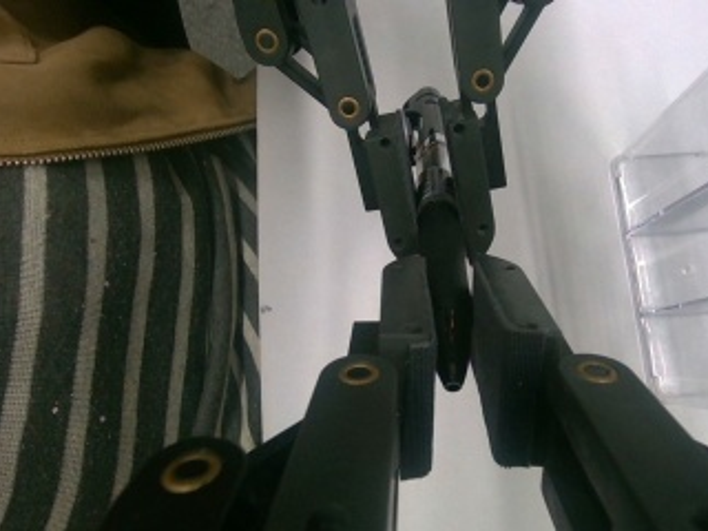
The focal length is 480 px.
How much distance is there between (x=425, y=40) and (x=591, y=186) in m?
0.12

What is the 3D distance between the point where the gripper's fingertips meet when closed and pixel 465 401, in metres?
0.13

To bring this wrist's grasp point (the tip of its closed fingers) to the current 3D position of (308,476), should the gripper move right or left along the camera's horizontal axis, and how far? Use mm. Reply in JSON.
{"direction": "left", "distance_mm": 23}

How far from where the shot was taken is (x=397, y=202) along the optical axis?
0.377ft

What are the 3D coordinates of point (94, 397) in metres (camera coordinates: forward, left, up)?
(0.221, 0.113, -0.058)

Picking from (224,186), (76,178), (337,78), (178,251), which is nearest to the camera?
(337,78)

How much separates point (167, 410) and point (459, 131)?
208 millimetres

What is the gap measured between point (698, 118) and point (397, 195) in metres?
0.14

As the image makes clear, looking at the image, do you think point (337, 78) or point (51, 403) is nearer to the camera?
point (337, 78)

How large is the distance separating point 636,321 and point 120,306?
24.6 cm

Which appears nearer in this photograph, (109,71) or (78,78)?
(78,78)

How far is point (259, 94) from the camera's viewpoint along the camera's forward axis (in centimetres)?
26.4

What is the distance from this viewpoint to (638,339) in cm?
22.3

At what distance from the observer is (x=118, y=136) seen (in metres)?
0.25

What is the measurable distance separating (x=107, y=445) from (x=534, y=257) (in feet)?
0.71

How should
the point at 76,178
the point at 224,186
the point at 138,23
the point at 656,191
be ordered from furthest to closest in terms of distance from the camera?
the point at 138,23
the point at 224,186
the point at 76,178
the point at 656,191

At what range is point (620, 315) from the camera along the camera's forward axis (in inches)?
8.90

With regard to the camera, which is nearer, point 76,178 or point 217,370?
point 76,178

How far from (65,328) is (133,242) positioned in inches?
1.92

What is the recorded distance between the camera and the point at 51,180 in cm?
22.6

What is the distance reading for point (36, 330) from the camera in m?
0.21

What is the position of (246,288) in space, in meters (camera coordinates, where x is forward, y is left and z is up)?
(0.283, 0.061, -0.013)

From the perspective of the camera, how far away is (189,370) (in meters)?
0.25

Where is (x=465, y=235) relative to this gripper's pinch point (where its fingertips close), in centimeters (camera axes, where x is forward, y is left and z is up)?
(0.1, -0.8, 1.4)

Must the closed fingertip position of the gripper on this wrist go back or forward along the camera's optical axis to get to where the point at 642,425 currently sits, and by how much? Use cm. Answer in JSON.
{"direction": "back", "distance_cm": 5.7}

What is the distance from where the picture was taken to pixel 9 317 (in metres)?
0.20

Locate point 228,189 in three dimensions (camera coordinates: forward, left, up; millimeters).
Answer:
(301, 75, 47)
